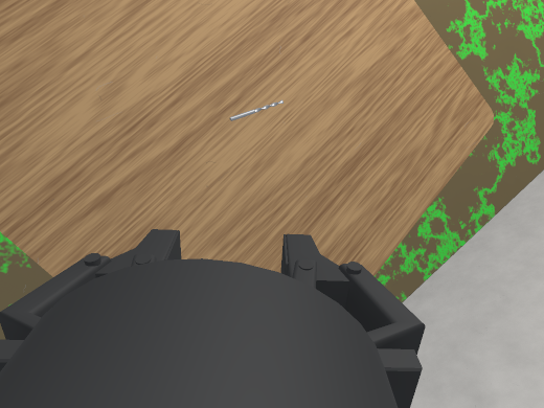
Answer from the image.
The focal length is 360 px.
Along the camera's viewing axis, the spot at pixel x=127, y=127 is 12.8 inches out.
The spot at pixel x=166, y=93 is at a depth of 13.2 inches.
Relative to the camera, the spot at pixel x=81, y=136 sits at a depth of 12.3 inches.
Relative to the camera, the spot at pixel x=520, y=42 is deeper than the spot at pixel x=49, y=89 by 7.3 inches.
From the viewpoint of this photo, the spot at pixel x=202, y=252 is 13.7 inches away.
The 3D distance between the spot at pixel x=202, y=252 and the spot at pixel x=81, y=136 comes to 5.9 inches.
